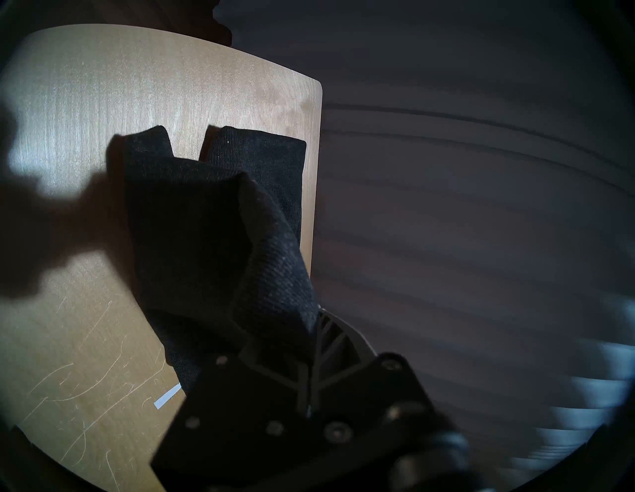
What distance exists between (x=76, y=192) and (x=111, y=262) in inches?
2.42

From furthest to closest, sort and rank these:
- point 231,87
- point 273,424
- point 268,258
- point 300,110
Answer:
point 300,110, point 231,87, point 268,258, point 273,424

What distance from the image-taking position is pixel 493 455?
3.699 ft

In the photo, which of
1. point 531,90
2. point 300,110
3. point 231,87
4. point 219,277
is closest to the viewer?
point 219,277

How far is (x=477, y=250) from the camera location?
2.756ft

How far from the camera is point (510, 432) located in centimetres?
101.8

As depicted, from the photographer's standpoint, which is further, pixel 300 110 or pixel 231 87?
pixel 300 110

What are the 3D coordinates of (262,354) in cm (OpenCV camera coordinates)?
(-1.8, 4.0, 8.6)

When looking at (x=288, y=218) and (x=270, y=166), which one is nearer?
(x=270, y=166)

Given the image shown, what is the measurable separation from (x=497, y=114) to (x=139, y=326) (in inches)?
38.43

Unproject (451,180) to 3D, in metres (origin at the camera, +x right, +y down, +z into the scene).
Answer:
(0.479, -0.220, 0.793)

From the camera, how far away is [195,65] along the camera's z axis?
19.0 centimetres

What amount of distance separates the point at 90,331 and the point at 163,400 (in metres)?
0.14

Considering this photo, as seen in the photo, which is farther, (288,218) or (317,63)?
(317,63)

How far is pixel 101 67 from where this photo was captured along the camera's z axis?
124 millimetres

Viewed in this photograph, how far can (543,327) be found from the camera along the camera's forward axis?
80.5 centimetres

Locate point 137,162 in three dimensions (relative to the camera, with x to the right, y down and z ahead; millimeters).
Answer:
(-120, -56, 151)

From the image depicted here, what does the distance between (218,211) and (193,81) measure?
5.50 inches

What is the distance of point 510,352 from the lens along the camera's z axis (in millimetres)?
901

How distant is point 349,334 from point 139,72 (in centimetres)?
22.7

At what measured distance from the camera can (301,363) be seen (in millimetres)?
85

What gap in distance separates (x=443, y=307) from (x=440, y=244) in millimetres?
285

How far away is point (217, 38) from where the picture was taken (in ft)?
3.07
